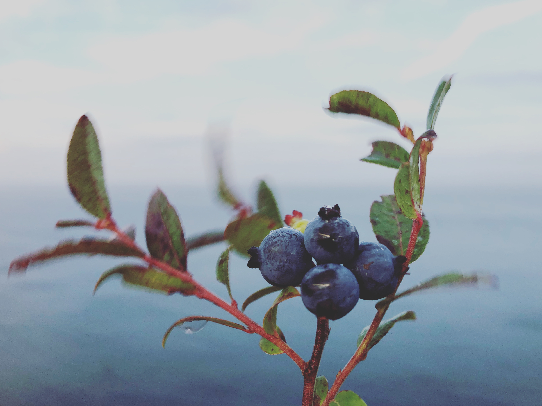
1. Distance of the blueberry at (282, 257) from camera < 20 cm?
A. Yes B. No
A
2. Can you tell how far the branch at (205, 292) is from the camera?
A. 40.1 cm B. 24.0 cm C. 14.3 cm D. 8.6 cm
D
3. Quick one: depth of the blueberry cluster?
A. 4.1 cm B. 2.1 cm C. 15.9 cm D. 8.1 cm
D
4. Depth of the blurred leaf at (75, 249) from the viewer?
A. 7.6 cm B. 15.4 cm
A
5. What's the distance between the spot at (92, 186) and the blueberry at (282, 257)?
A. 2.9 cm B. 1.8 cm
A
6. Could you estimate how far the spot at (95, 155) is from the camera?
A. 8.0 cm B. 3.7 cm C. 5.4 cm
A
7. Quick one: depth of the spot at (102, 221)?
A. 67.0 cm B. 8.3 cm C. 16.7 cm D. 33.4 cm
B
